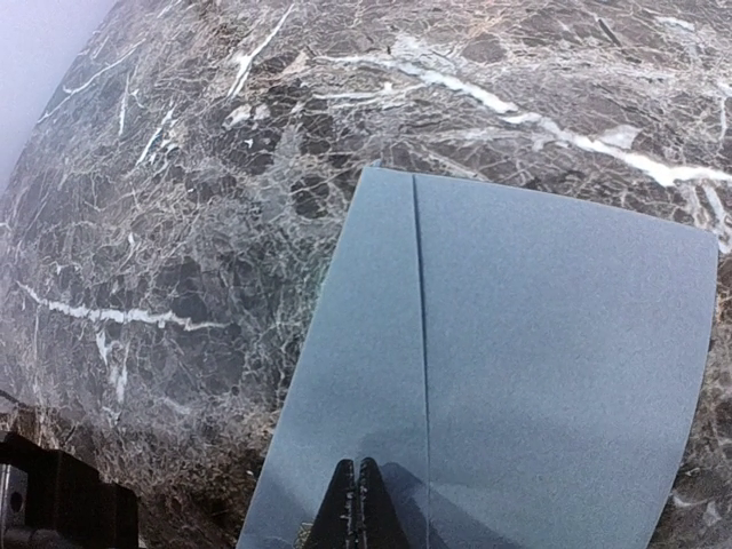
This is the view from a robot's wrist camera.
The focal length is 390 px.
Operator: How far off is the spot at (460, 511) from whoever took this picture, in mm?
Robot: Approx. 83 mm
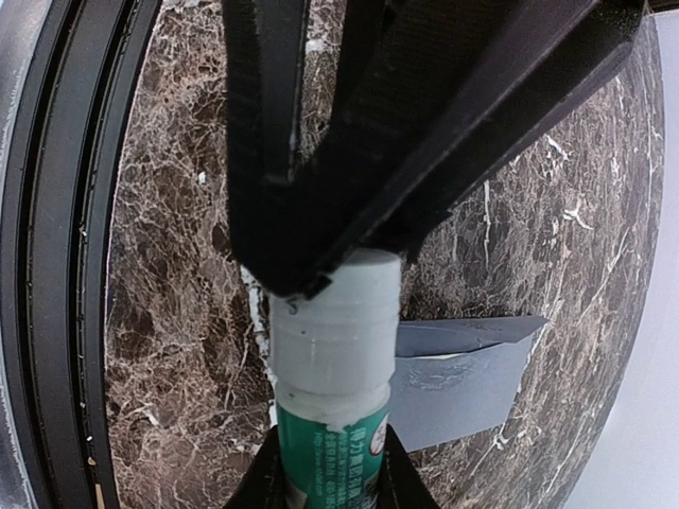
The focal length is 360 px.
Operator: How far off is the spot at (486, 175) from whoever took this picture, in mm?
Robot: Approx. 62 mm
